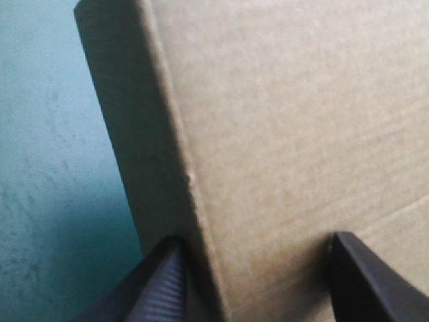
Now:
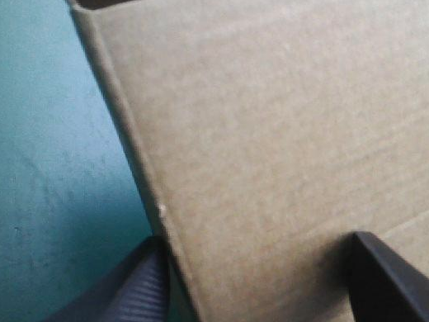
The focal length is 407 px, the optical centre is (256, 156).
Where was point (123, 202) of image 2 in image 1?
[89, 205]
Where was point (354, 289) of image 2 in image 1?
on the gripper
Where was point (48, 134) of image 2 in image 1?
[11, 136]
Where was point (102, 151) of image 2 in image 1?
[68, 154]
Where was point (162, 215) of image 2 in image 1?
moved
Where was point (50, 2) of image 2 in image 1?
[16, 3]
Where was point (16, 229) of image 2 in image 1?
out of view
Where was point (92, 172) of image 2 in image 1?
[57, 175]
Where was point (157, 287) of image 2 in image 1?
on the gripper
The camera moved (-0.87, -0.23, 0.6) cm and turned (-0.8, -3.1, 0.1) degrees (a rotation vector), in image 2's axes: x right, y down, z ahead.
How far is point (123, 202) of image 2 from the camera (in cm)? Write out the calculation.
Same point in image 1: (89, 205)
Lens distortion: small
Without the rotation = (89, 205) rotated by (0.8, 3.1, -0.1) degrees = (115, 199)
Disparity in x = 115 - 123 = -8 px, too small to triangulate
Depth by eye ≈ 34.6 cm
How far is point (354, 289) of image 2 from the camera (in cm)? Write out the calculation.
Same point in image 1: it moves with the camera, so can't triangulate
Depth by eye ≈ 11.3 cm
